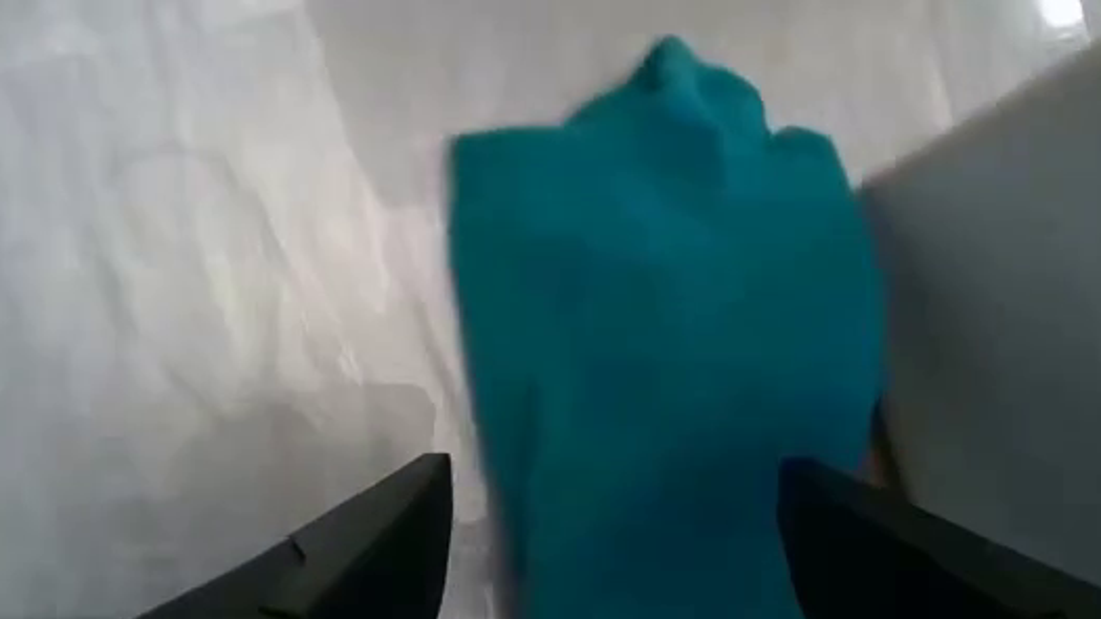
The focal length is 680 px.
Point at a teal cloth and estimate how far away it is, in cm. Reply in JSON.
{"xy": [665, 269], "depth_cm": 13.8}
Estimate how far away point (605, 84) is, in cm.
16.3
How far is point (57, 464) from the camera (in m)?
0.123
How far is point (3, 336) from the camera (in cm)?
12.2
